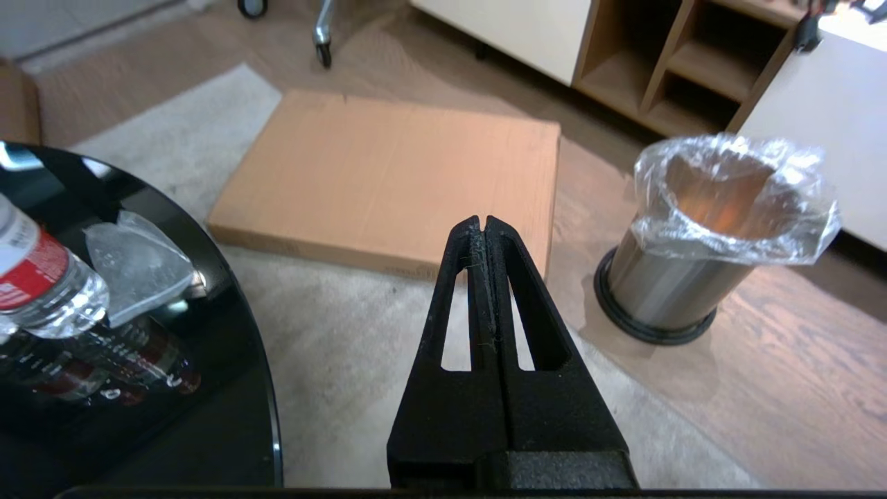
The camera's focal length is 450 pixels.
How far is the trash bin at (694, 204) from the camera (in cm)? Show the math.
True size: about 24.3 cm
Endpoints: (656, 144), (742, 278)
Apparent size = sqrt((742 - 656)^2 + (278 - 144)^2) = 159 px
Distance from the camera = focal length * true size / apparent size = 450 * 24.3 / 159 = 68.8 cm
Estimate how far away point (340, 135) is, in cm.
108.3
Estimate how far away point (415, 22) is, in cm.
151.8
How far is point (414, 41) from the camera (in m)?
1.446
